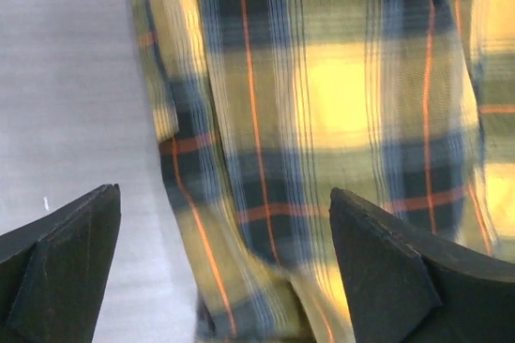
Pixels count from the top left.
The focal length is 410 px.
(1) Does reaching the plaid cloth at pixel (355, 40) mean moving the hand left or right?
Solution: Right
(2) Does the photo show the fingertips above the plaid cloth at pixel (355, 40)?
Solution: No
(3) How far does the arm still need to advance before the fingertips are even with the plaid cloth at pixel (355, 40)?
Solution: 10.0 centimeters
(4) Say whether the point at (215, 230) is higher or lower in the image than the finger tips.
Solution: Lower
